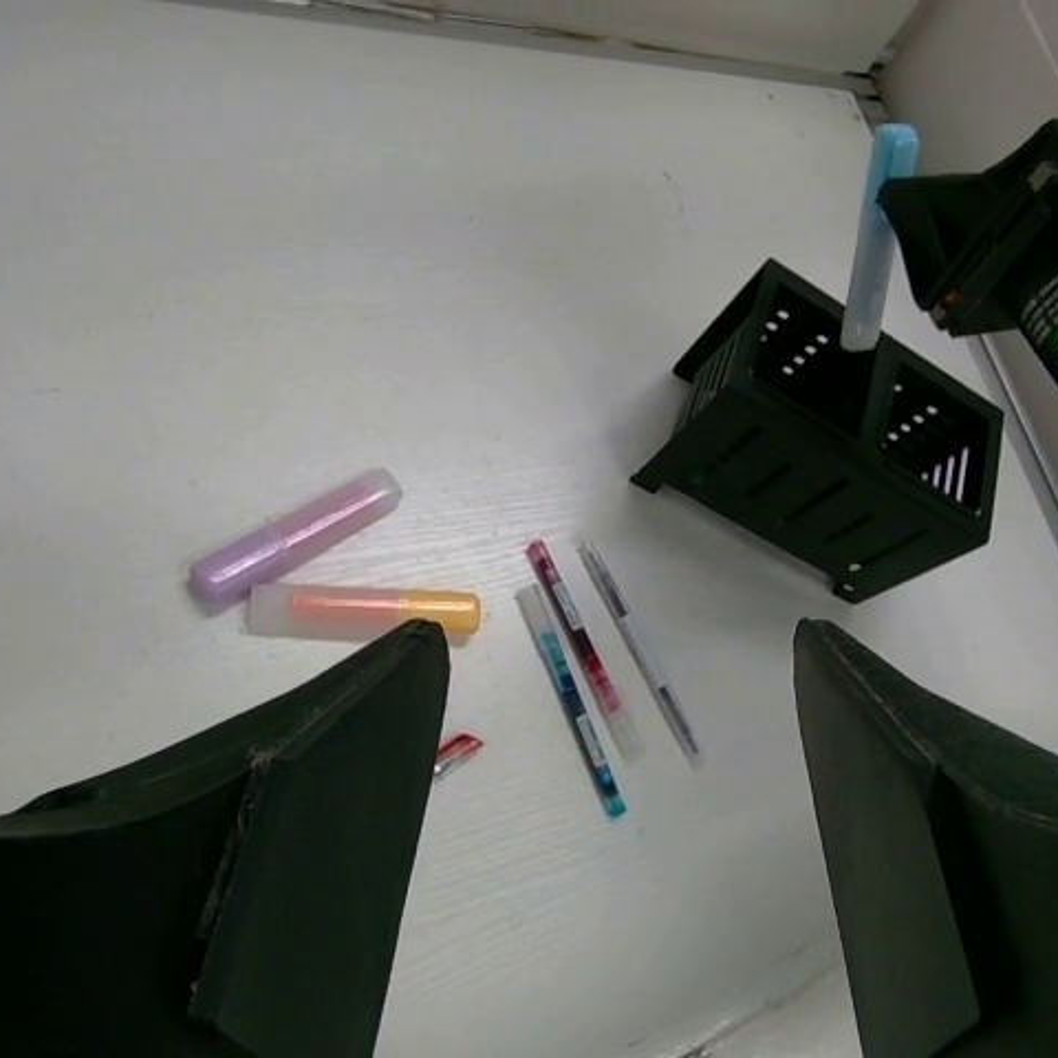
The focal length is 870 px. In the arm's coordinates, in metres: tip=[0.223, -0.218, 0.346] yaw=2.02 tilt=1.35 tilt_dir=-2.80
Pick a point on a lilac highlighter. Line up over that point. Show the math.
Lilac highlighter: at (296, 538)
Going straight down, the gripper lands at: (349, 831)
Error right in the picture ≈ -0.049 m
Error up in the picture ≈ 0.143 m
Picture right, in the arm's axes = (cos(yaw), sin(yaw)) = (cos(2.02), sin(2.02)) = (-0.434, 0.901)
Picture up, in the arm's axes = (-sin(yaw), cos(yaw)) = (-0.901, -0.434)
Move = error right × picture right + error up × picture up = -0.049 × (-0.434, 0.901) + 0.143 × (-0.901, -0.434) = (-0.108, -0.106) m
Target = tip + move = (0.223, -0.218) + (-0.108, -0.106) = (0.115, -0.324) m
Length of the move = √((-0.108)² + (-0.106)²) = 0.151 m
Lined up before moving (within 0.02 m)? 0.151 ≥ 0.02, so no
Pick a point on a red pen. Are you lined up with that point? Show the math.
Red pen: at (613, 710)
Going straight down, the gripper lands at: (349, 831)
Error right in the picture ≈ 0.138 m
Error up in the picture ≈ 0.073 m
Picture right, in the arm's axes = (cos(yaw), sin(yaw)) = (cos(2.02), sin(2.02)) = (-0.434, 0.901)
Picture up, in the arm's axes = (-sin(yaw), cos(yaw)) = (-0.901, -0.434)
Move = error right × picture right + error up × picture up = 0.138 × (-0.434, 0.901) + 0.073 × (-0.901, -0.434) = (-0.126, 0.093) m
Target = tip + move = (0.223, -0.218) + (-0.126, 0.093) = (0.097, -0.125) m
Length of the move = √((-0.126)² + 0.093²) = 0.157 m
Lined up (within 0.02 m)? 0.157 ≥ 0.02, so no
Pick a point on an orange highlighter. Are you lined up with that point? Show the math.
Orange highlighter: at (300, 611)
Going straight down, the gripper lands at: (349, 831)
Error right in the picture ≈ -0.040 m
Error up in the picture ≈ 0.106 m
Picture right, in the arm's axes = (cos(yaw), sin(yaw)) = (cos(2.02), sin(2.02)) = (-0.434, 0.901)
Picture up, in the arm's axes = (-sin(yaw), cos(yaw)) = (-0.901, -0.434)
Move = error right × picture right + error up × picture up = -0.040 × (-0.434, 0.901) + 0.106 × (-0.901, -0.434) = (-0.078, -0.082) m
Target = tip + move = (0.223, -0.218) + (-0.078, -0.082) = (0.145, -0.300) m
Length of the move = √((-0.078)² + (-0.082)²) = 0.113 m
Lined up (within 0.02 m)? 0.113 ≥ 0.02, so no
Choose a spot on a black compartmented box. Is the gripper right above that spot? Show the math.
Black compartmented box: at (849, 457)
Going straight down, the gripper lands at: (349, 831)
Error right in the picture ≈ 0.224 m
Error up in the picture ≈ 0.196 m
Picture right, in the arm's axes = (cos(yaw), sin(yaw)) = (cos(2.02), sin(2.02)) = (-0.434, 0.901)
Picture up, in the arm's axes = (-sin(yaw), cos(yaw)) = (-0.901, -0.434)
Move = error right × picture right + error up × picture up = 0.224 × (-0.434, 0.901) + 0.196 × (-0.901, -0.434) = (-0.274, 0.117) m
Target = tip + move = (0.223, -0.218) + (-0.274, 0.117) = (-0.051, -0.101) m
Length of the move = √((-0.274)² + 0.117²) = 0.298 m
Lined up (within 0.02 m)? 0.298 ≥ 0.02, so no
